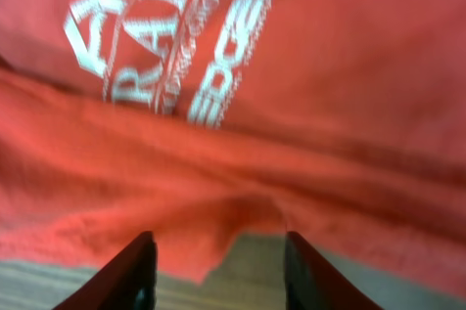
### In the gripper's frame, where vertically is the red T-shirt at pixel (201, 100) compared with the gripper's line of pointing?
15 millimetres up.

### I need to line up with the red T-shirt at pixel (201, 100). How far sideways?
10 millimetres left.

### Please report the distance between the lens and the red T-shirt at pixel (201, 100).
166 millimetres.

